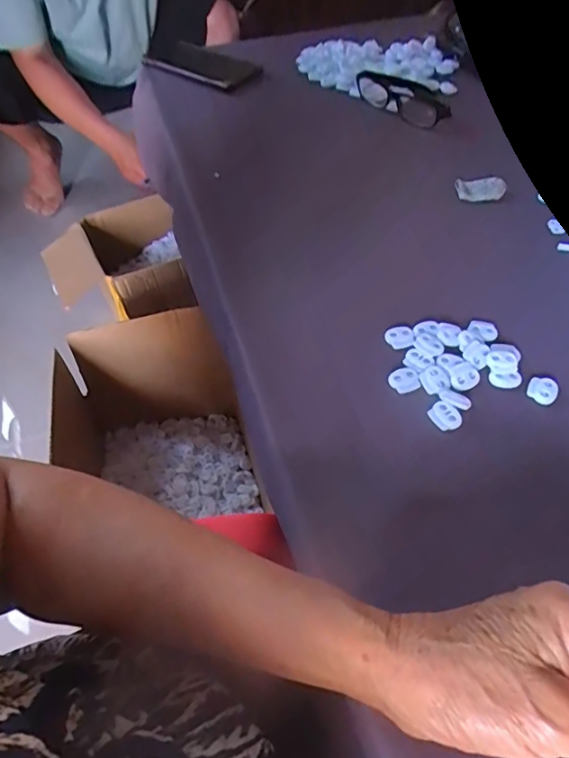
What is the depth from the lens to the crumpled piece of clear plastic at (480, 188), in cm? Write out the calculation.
Edge pixels: (455, 191), (507, 188)
Physical span across the view ≈ 5.3 cm
Span in pixels = sqrt((507 - 455)^2 + (191 - 188)^2) = 52 px
Focal length ≈ 530 px
Distance = focal length * physical span / span in pixels = 530 * 5.3 / 52 = 54.0 cm
